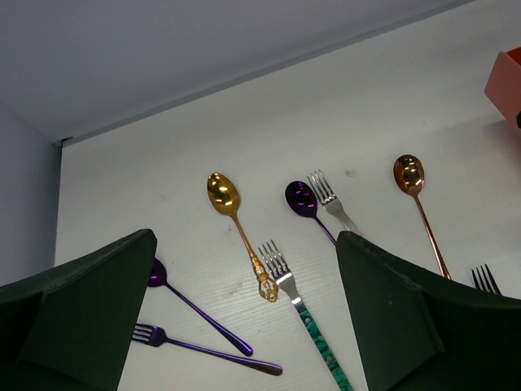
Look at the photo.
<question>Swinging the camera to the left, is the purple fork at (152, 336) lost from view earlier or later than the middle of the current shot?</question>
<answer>Later.</answer>
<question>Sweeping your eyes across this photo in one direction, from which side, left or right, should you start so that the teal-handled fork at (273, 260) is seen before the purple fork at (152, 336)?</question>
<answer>Right.</answer>
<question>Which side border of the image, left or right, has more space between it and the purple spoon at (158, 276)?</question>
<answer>Right.</answer>
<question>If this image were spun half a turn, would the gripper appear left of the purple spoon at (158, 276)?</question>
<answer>Yes.</answer>
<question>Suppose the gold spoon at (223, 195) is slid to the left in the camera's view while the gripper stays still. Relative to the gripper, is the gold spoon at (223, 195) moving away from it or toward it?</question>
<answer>Away from it.</answer>
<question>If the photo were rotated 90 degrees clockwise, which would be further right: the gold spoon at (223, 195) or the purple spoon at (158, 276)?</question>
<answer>The gold spoon.</answer>
